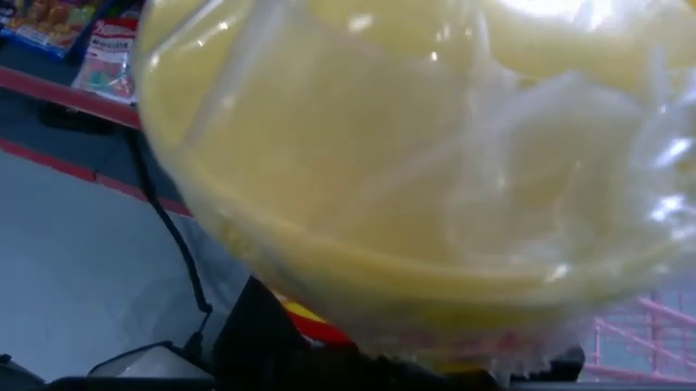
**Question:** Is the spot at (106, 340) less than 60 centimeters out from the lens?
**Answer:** no

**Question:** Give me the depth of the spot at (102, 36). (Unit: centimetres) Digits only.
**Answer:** 69.3

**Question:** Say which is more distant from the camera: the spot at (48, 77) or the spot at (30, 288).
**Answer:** spot at (30, 288)

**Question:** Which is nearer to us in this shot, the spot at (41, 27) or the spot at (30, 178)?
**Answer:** spot at (41, 27)

